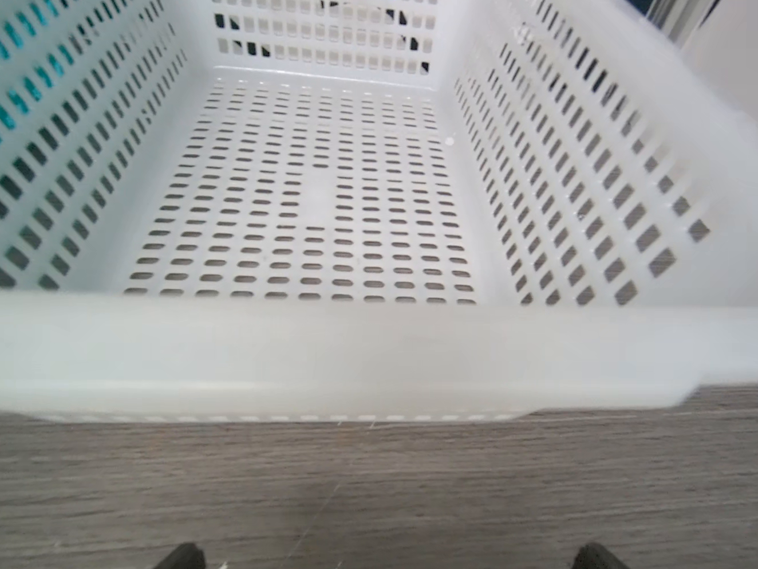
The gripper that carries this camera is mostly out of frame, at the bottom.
If we only count the gripper's forward direction, how far is the white basket located at (x=449, y=210) from the fingertips? Reply in plain English.

About 17.4 cm.

Which way is the white basket located at (x=449, y=210) from the fingertips, left or right, and how far? Reply in plain English.

2.9 cm to the right or so.

Vertically, in the tool's frame, how far is it from the tool tip's line to the white basket located at (x=449, y=210)? Reply in plain English.

Move 5.1 cm up.

